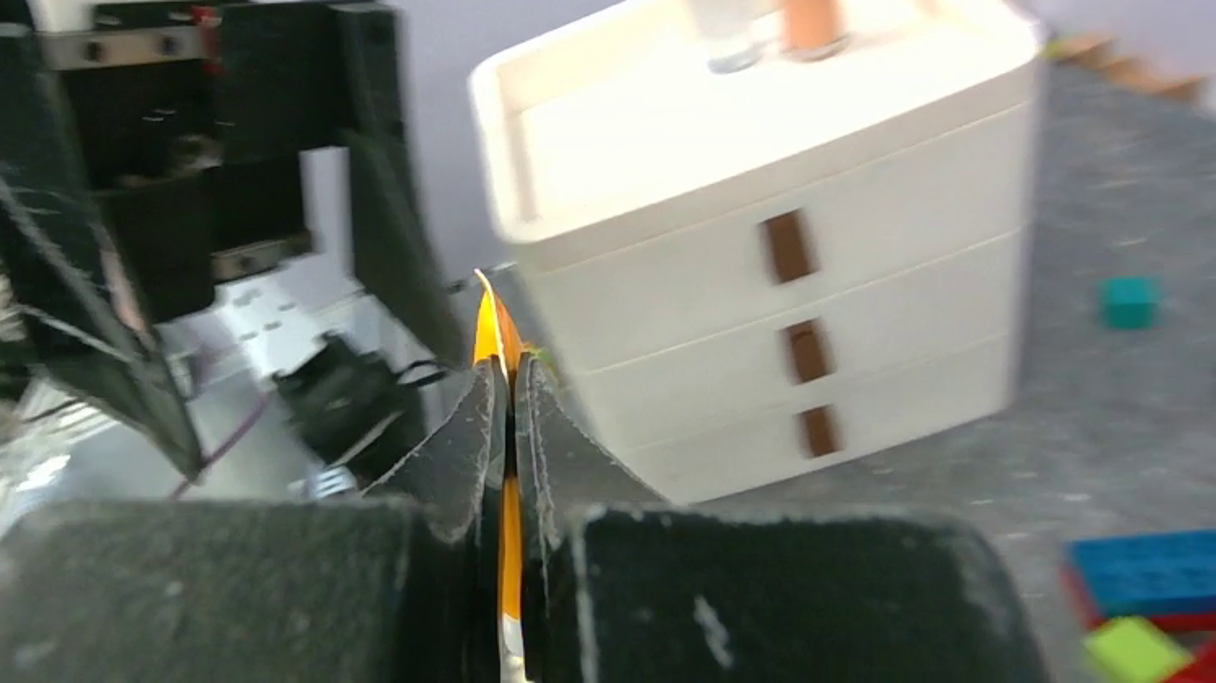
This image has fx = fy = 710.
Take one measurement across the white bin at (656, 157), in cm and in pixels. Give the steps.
Physical size ≈ 25.8 cm
Edges: (538, 311), (1035, 118)
Size in the image = √((1035 - 538)² + (311 - 118)²) = 533 px
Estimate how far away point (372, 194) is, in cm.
23.8
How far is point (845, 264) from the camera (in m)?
0.369
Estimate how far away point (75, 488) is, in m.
0.771
